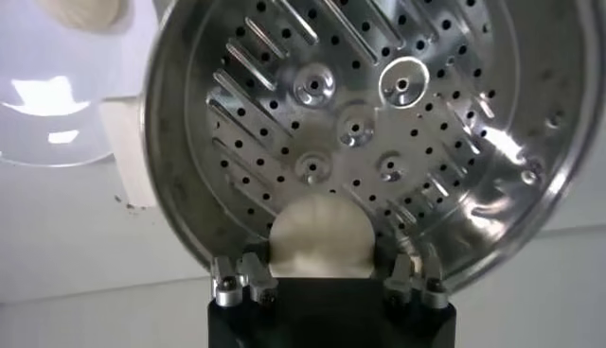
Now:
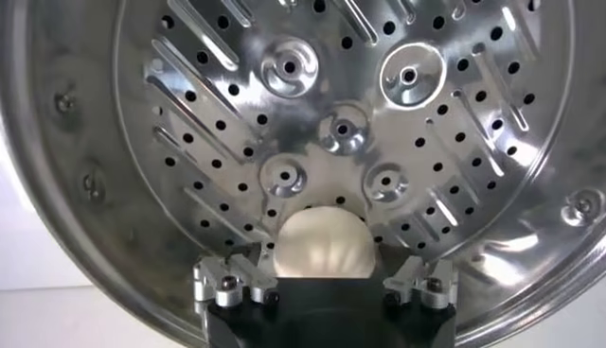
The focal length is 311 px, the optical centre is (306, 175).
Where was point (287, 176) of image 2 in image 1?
[314, 167]
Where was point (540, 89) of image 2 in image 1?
[498, 86]
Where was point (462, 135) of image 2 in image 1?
[445, 125]
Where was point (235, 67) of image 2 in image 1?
[274, 88]
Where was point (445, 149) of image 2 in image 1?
[433, 137]
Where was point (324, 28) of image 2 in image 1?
[339, 56]
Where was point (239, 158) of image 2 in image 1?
[277, 156]
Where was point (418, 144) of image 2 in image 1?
[412, 134]
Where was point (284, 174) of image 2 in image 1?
[312, 166]
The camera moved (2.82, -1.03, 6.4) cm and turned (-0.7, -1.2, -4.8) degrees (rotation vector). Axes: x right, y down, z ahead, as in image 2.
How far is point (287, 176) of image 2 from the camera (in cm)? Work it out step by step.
Same point in image 1: (314, 167)
Lens distortion: small
Without the rotation = (314, 167) rotated by (0.7, 1.2, 4.8) degrees = (321, 164)
Parallax in x = 321 - 287 = 34 px
Pixels from centre = 321 - 306 = 15 px
Depth = (focal length * move right - pixels from centre * move ahead) / parallax = (311 * 2.82 - 15 * 6.4) / 34 = (877.02 - 96) / 34 = 781.02 / 34 = 23.0 cm
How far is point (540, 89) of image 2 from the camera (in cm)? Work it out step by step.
Same point in image 1: (498, 86)
Lens distortion: small
Without the rotation = (498, 86) rotated by (0.7, 1.2, 4.8) degrees = (515, 98)
Parallax in x = 515 - 540 = -25 px
Pixels from centre = 515 - 306 = 209 px
Depth = (focal length * move right - pixels from centre * move ahead) / parallax = (311 * 2.82 - 209 * 6.4) / (-25) = (877.02 - 1337.6) / (-25) = -460.58 / (-25) = 18.4 cm
